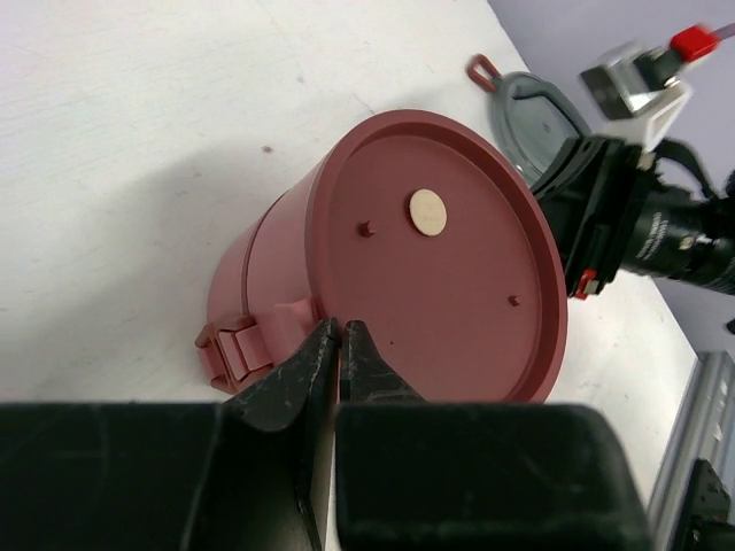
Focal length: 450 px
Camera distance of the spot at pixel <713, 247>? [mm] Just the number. 276
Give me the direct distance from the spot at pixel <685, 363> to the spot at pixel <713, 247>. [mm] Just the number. 384
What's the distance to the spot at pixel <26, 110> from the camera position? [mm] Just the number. 239
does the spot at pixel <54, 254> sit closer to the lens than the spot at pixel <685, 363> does Yep
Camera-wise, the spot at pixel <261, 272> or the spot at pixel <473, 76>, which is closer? spot at pixel <261, 272>
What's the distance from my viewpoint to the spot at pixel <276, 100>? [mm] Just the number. 329
